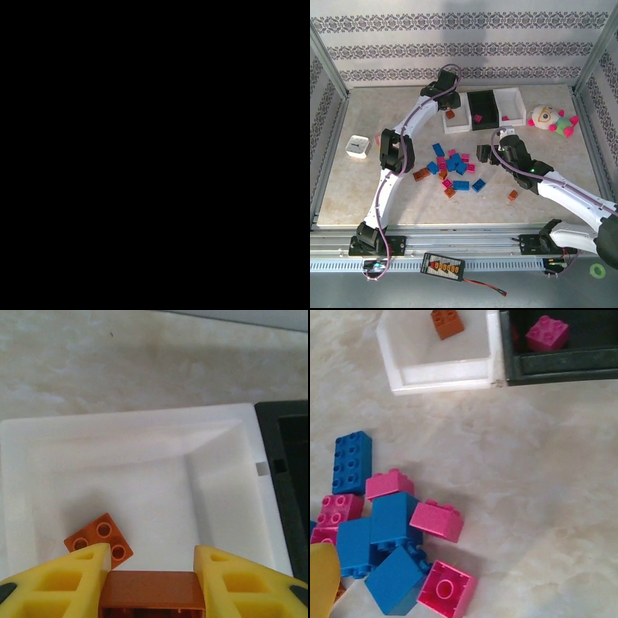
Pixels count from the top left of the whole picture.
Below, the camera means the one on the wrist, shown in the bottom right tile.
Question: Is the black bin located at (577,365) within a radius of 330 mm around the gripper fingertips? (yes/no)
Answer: Yes

